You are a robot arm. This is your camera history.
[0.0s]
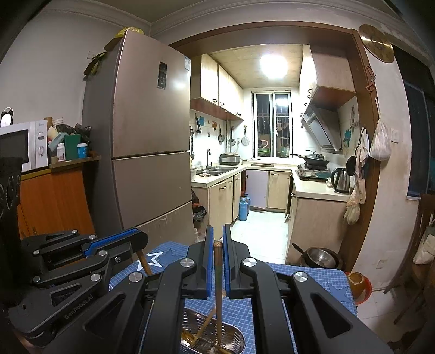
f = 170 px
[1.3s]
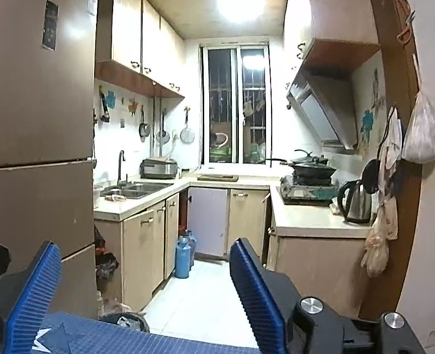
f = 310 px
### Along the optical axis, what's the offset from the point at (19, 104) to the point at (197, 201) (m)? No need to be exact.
The point at (197, 201) sits 2.2 m further back.

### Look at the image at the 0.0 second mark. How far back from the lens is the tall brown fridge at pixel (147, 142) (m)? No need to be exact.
It's roughly 0.8 m from the lens.

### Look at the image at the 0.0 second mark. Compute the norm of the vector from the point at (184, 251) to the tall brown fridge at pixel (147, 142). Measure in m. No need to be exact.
Somewhere around 0.6 m.

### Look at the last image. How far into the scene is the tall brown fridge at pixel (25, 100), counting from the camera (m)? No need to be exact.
About 0.8 m from the camera.

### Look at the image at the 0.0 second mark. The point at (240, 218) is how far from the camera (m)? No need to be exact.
I'd estimate 2.6 m.

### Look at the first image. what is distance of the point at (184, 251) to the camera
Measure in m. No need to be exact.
Estimated at 0.6 m.

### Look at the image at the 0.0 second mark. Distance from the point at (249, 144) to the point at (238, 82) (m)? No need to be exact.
Somewhere around 1.2 m.

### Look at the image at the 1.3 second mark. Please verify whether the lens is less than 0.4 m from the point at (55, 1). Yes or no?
no

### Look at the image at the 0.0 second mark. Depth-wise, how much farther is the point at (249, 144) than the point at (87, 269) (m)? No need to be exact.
Around 3.1 m deeper.

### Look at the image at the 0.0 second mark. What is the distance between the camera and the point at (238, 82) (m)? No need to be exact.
Depth: 2.6 m.

